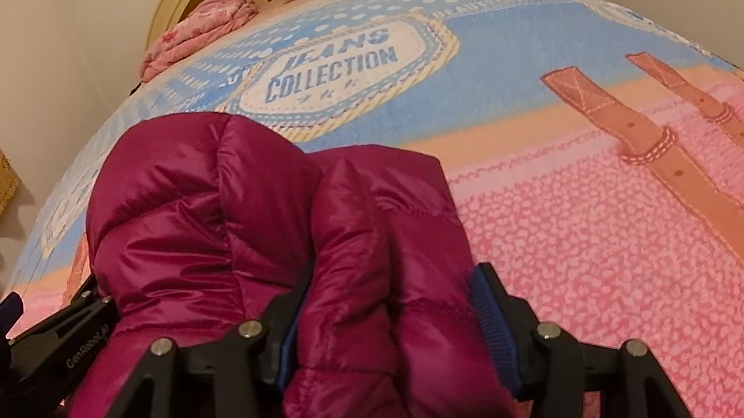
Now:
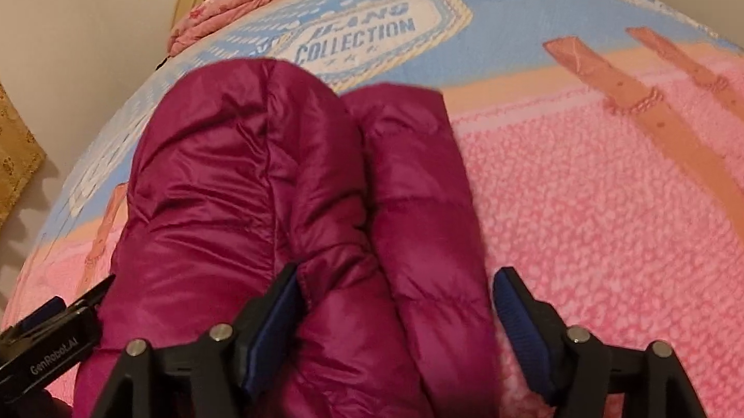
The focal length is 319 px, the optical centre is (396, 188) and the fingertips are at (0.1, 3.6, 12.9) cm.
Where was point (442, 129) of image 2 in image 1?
[447, 210]
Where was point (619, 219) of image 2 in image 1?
[646, 298]
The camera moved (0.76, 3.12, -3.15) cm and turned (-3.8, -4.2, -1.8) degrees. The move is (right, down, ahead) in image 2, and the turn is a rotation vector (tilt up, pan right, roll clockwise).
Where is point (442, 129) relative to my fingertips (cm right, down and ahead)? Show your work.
Same point in image 1: (447, 210)
Lens distortion: small
Corrected for the turn = (447, 210) rotated by (3.8, 4.2, 1.8) degrees = (471, 191)
Shift in y = 191 - 129 = 62 px
Pixels from centre = 191 - 188 = 3 px
Depth = (focal length · move down - pixels from centre · move ahead) / shift = (319 · 3.12 - 3 · (-3.15)) / 62 = (995.28 - (-9.45)) / 62 = 1004.73 / 62 = 16.2 cm
Right of the camera = (x - centre x) · depth / focal length = (442 - 396) · 16.2 / 319 = 2.3 cm
Down from the camera = (y - centre y) · depth / focal length = (129 - 188) · 16.2 / 319 = -3.0 cm
Offset = (right, down, depth) - fingertips = (2.3, -3.0, 16.2) - (0.1, 3.6, 12.9) = (2.2, -6.6, 3.3) cm
Would the fingertips close on that exact spot? no
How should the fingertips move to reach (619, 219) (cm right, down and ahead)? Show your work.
Same point in image 1: (646, 298)
Lens distortion: too large to triangulate
Depth ≈ 13.1 cm
Right of the camera ≈ 11.2 cm
Down from the camera ≈ 1.6 cm
Offset = (right, down, depth) - fingertips = (11.2, 1.6, 13.1) - (0.1, 3.6, 12.9) = (11.1, -2.0, 0.2) cm
Would the fingertips close on that exact spot? no
